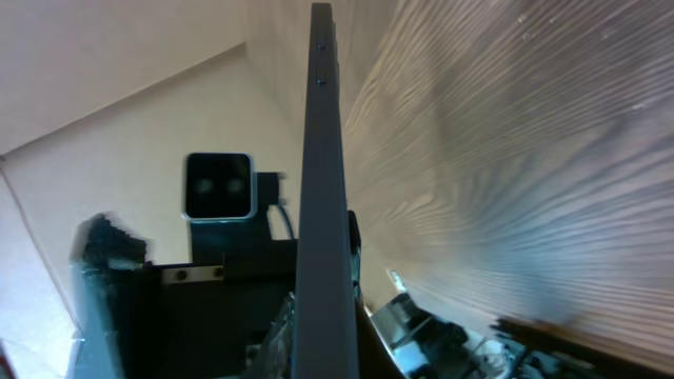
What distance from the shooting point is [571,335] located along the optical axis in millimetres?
352

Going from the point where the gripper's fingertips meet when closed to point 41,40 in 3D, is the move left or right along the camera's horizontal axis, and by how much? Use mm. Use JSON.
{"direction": "left", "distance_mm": 483}

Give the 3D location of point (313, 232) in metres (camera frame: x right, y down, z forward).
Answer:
(-0.004, 0.009, 0.073)

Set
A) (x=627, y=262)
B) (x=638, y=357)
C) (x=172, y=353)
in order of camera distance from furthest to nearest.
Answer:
(x=638, y=357), (x=627, y=262), (x=172, y=353)

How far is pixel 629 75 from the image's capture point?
17.5 centimetres

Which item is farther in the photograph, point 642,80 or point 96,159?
point 96,159

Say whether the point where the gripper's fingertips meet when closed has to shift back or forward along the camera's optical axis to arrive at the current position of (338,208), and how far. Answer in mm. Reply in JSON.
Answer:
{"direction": "back", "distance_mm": 18}

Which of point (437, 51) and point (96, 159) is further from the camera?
point (96, 159)

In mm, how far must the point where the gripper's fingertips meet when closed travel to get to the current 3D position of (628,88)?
198

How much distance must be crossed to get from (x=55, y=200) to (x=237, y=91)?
1.650ft

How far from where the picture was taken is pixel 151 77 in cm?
79.2

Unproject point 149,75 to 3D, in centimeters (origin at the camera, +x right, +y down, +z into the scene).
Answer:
(-42.6, -26.0, 78.3)

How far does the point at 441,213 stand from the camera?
0.450 meters

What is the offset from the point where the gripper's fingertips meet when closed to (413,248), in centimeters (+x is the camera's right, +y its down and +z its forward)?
(14.8, 7.9, 54.1)

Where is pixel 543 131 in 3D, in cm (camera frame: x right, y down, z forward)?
(14.9, -4.0, 24.0)

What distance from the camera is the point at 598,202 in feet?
0.768

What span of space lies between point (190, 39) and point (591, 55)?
773 millimetres

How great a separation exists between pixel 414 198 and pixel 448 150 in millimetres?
155

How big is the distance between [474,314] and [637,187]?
412 millimetres

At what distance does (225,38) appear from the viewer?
0.825 meters

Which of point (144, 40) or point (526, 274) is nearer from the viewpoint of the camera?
point (526, 274)

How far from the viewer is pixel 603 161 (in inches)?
8.41

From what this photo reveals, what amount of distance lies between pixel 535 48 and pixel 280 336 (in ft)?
0.754

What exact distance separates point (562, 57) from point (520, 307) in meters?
0.320

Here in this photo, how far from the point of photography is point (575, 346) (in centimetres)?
35.5

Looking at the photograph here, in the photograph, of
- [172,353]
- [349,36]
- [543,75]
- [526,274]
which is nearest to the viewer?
[172,353]

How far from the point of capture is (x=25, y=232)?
764mm
